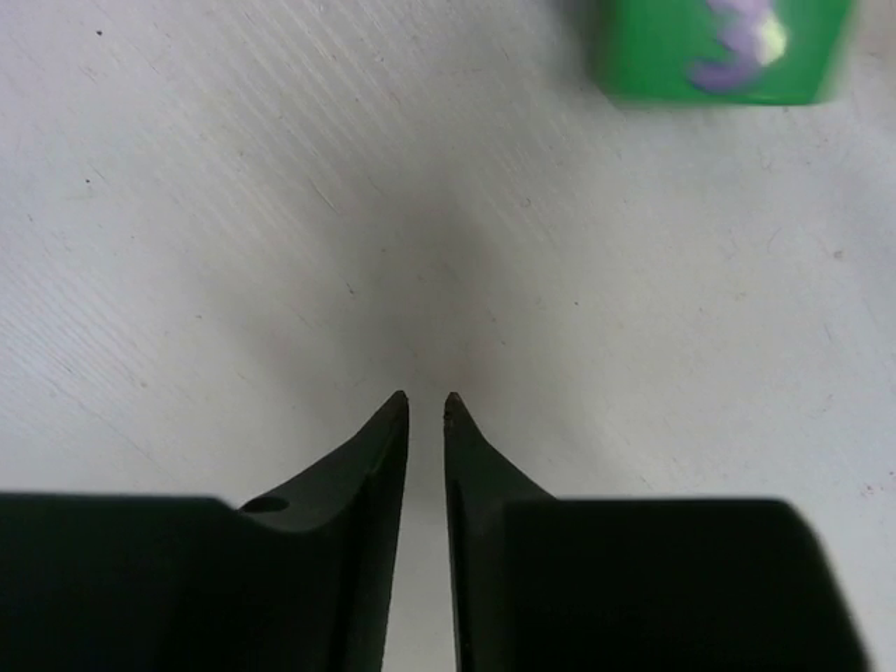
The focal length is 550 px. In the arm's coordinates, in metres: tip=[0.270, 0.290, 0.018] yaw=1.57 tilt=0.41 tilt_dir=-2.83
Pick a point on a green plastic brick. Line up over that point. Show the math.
Green plastic brick: at (760, 52)
Spot straight below the gripper: (429, 391)
Gap right in the picture ≈ 0.060 m
Gap up in the picture ≈ 0.086 m
Picture right, in the arm's axes = (cos(yaw), sin(yaw)) = (cos(1.57), sin(1.57)) = (0.001, 1.000)
Picture up, in the arm's axes = (-sin(yaw), cos(yaw)) = (-1.000, 0.001)
Move = gap right · picture right + gap up · picture up = 0.060 · (0.001, 1.000) + 0.086 · (-1.000, 0.001) = (-0.086, 0.060) m
Target = tip + move = (0.270, 0.290) + (-0.086, 0.060) = (0.184, 0.350) m
Distance to move = √((-0.086)² + 0.060²) = 0.105 m
Lined up already (within 0.02 m)? 0.105 ≥ 0.02, so no
